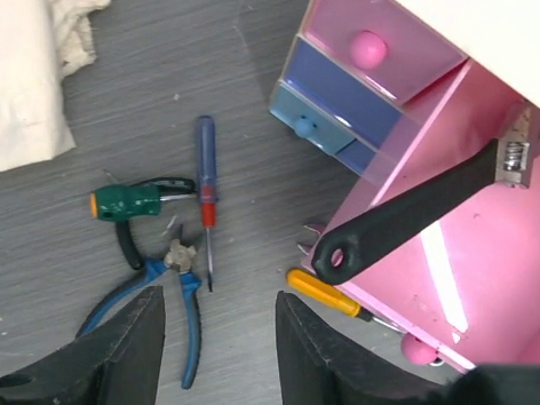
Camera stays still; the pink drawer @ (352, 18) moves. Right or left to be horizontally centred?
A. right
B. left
B
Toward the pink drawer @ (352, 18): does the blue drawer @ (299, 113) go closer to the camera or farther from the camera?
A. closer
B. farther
A
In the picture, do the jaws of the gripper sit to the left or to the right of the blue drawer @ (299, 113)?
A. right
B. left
B
